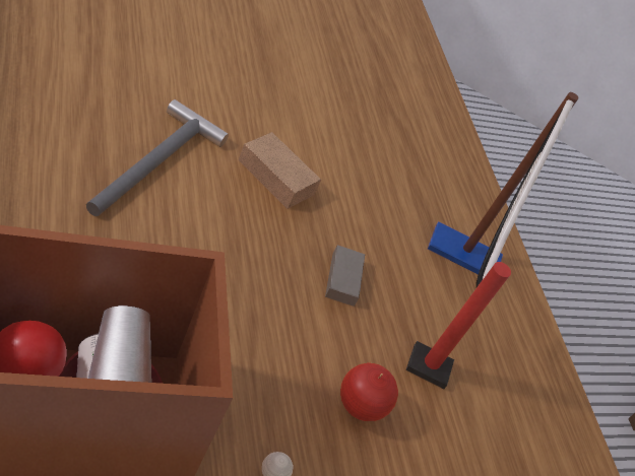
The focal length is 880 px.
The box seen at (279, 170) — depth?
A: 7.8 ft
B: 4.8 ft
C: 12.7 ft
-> B
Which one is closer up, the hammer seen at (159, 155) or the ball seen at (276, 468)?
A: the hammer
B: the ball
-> B
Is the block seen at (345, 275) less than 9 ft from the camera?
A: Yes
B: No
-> A
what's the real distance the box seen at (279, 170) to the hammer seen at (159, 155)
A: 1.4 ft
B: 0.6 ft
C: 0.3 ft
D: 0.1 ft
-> B
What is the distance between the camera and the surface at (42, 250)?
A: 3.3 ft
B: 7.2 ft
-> A
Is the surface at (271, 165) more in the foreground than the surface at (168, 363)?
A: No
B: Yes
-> A
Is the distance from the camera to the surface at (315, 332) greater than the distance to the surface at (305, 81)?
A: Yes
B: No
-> B
